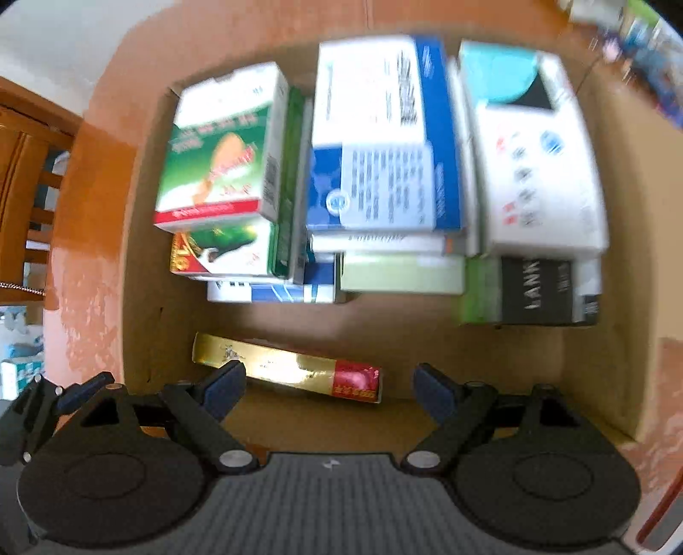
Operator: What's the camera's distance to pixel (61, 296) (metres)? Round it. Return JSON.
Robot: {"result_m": 0.32}
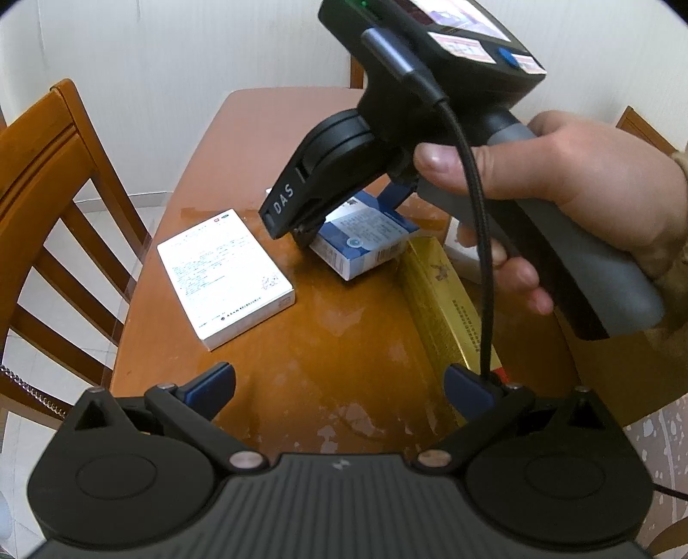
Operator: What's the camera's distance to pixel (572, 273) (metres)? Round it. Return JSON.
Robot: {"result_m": 0.09}
